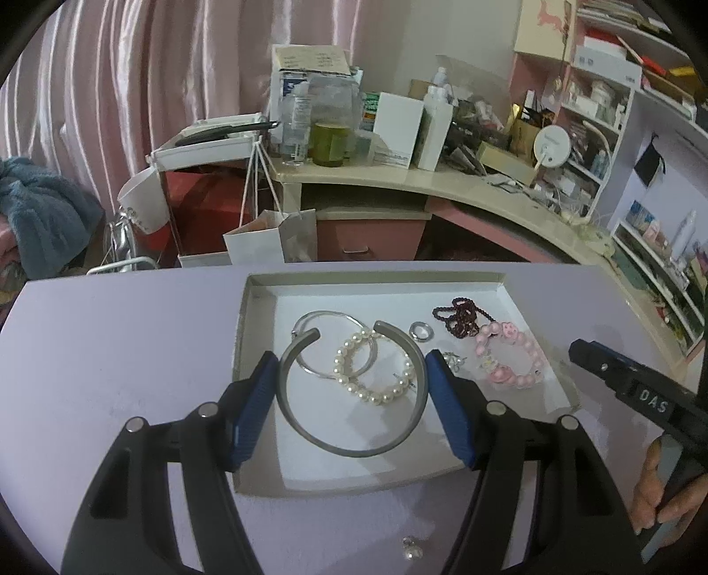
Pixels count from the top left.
(1) For my depth test, please say which of the spot at (172, 145) and the spot at (496, 349) is the farther object.
Solution: The spot at (172, 145)
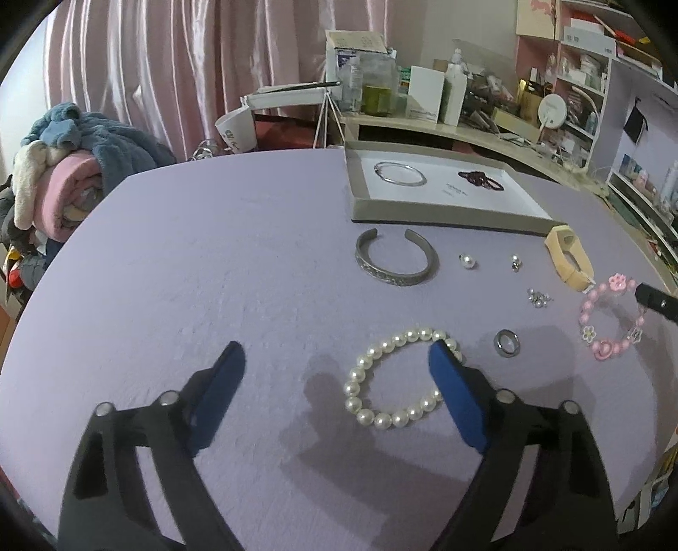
(2) For my depth test, please say which of the spot at (303, 65) and the spot at (332, 126) is the farther object.
Solution: The spot at (303, 65)
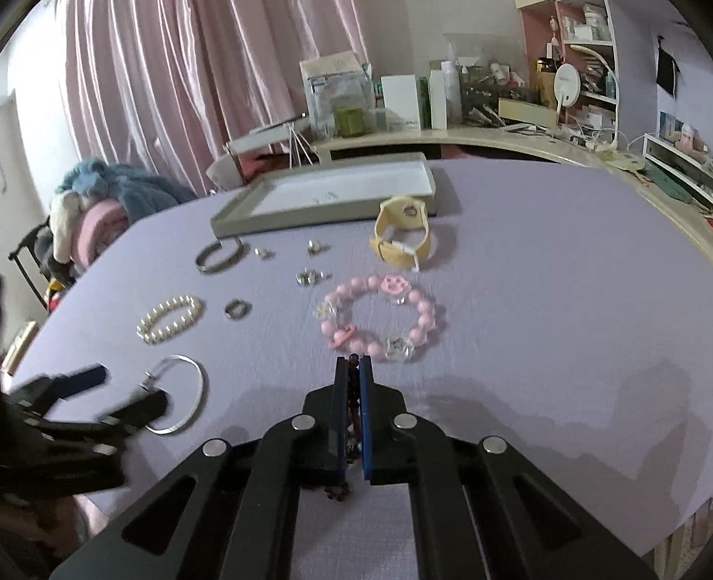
(3) For my depth test, please say which of the spot at (464, 85) and the spot at (146, 155) is the farther object.
Solution: The spot at (146, 155)
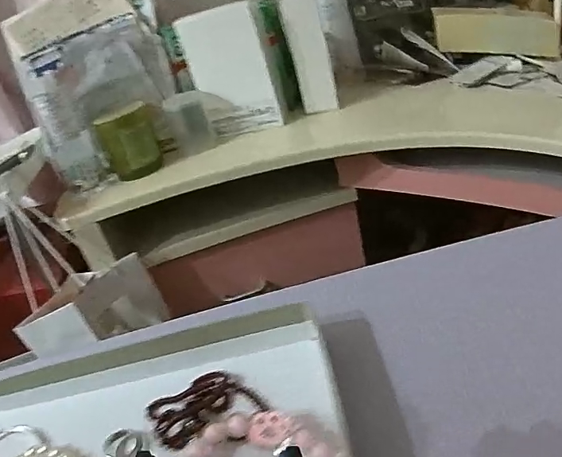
(4) For my depth test, please say which of the spot at (86, 357) and the spot at (558, 436) is the farther object.
Solution: The spot at (86, 357)
